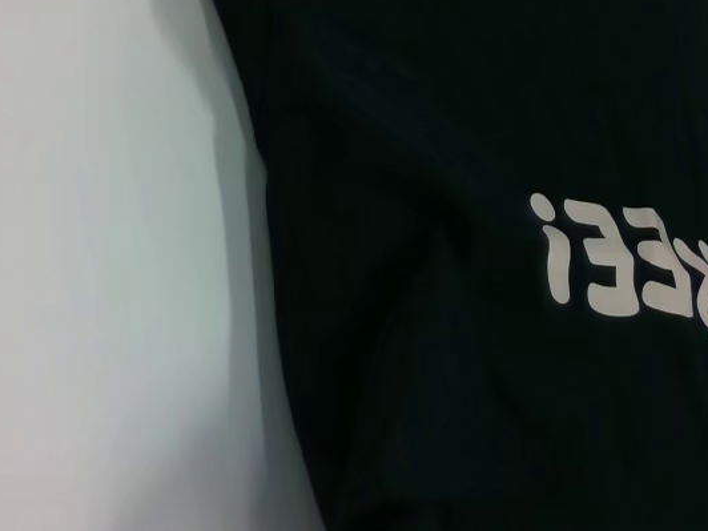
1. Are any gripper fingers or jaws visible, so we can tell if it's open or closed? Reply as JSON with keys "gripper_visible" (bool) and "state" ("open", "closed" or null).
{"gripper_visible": false, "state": null}
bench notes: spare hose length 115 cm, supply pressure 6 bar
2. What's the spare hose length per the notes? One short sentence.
The spare hose is 115 cm long.
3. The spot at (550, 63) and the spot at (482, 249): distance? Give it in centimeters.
14.4cm.
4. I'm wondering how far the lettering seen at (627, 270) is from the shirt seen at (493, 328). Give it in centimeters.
9.9cm.
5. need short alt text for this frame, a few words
Dark fabric with printed lettering on a pale surface
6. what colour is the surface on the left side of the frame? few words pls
White, slightly greyish
